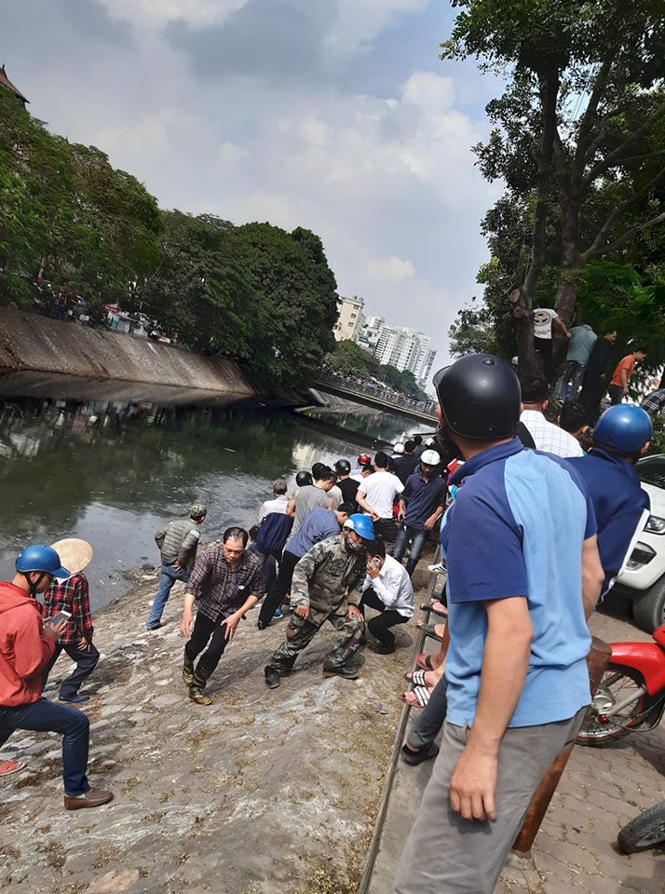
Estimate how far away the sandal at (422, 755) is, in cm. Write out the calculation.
Edges: (401, 752), (438, 752)
Physical size ≈ 25.0 cm
Size in the image = 438 - 401 = 37 px
Focal length ≈ 600 px
Distance = focal length · physical size / size in the image = 600 · 25.0 / 37 = 405.4 cm
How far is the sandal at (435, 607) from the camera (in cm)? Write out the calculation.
Edges: (420, 605), (447, 612)
Physical size ≈ 28.7 cm
Size in the image = √((447 - 420)² + (612 - 605)²) = 28 px
Distance = focal length · physical size / size in the image = 600 · 28.7 / 28 = 615.0 cm
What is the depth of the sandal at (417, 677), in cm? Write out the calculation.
Edges: (404, 675), (433, 686)
Physical size ≈ 21.6 cm
Size in the image = √((433 - 404)² + (686 - 675)²) = 31 px
Distance = focal length · physical size / size in the image = 600 · 21.6 / 31 = 418.1 cm
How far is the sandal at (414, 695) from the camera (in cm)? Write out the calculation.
Edges: (401, 696), (430, 696)
Physical size ≈ 19.5 cm
Size in the image = 430 - 401 = 29 px
Distance = focal length · physical size / size in the image = 600 · 19.5 / 29 = 403.4 cm
